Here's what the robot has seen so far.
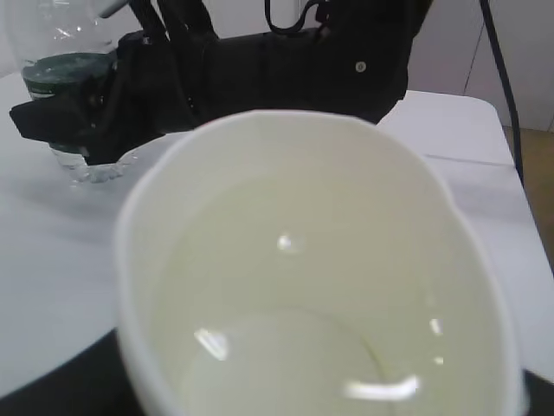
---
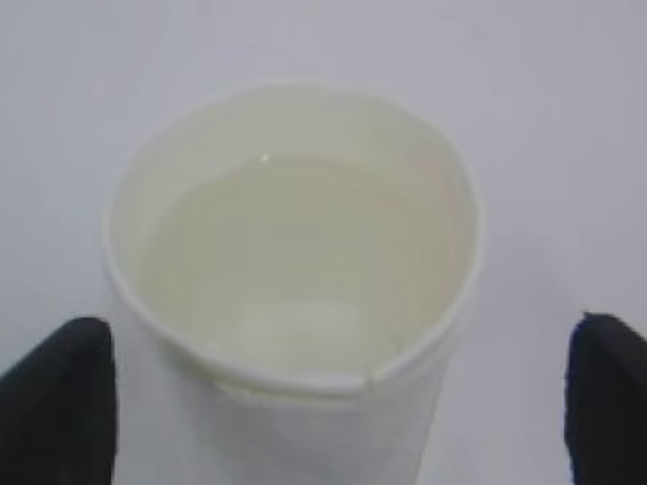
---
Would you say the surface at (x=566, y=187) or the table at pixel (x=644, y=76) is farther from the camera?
table at pixel (x=644, y=76)

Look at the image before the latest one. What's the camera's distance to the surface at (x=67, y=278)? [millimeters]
254

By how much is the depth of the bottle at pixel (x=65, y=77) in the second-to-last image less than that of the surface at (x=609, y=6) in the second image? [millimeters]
131

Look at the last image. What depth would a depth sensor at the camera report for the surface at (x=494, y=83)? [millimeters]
338

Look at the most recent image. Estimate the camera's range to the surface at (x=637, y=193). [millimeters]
293

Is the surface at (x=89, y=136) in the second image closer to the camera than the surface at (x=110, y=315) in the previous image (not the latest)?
No

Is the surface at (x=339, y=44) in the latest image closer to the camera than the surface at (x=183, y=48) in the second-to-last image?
No

